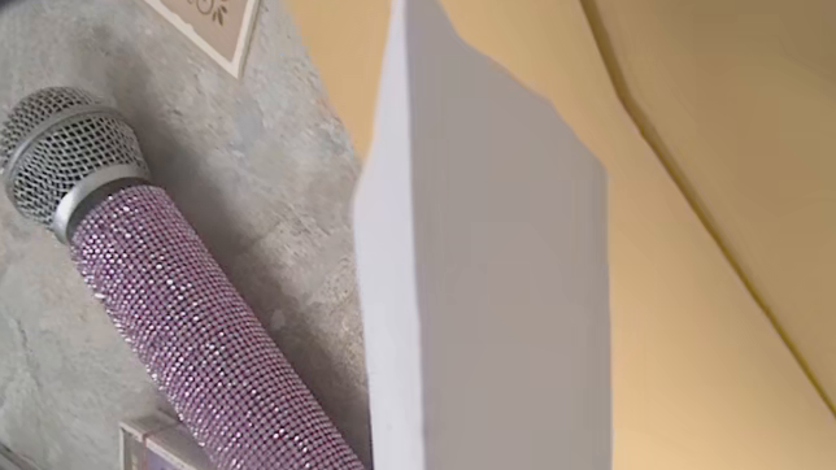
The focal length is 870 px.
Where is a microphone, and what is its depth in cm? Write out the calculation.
Pixel: (68, 151)
Edge pixels: (174, 410), (271, 338)
Size in pixels = √((271 − 174)² + (410 − 338)²) = 121 px
Physical size ≈ 4.0 cm
Distance = focal length × physical size / size in pixels = 870 × 4.0 / 121 = 28.8 cm
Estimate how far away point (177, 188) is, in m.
0.340
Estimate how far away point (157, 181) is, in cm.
34.8
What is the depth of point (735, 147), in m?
0.204
